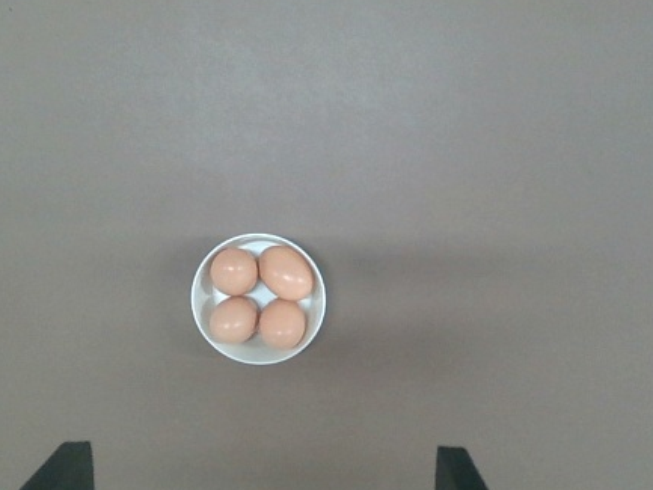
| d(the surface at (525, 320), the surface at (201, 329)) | 0.312m |
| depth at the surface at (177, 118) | 0.538m |
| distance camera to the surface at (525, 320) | 0.575m |
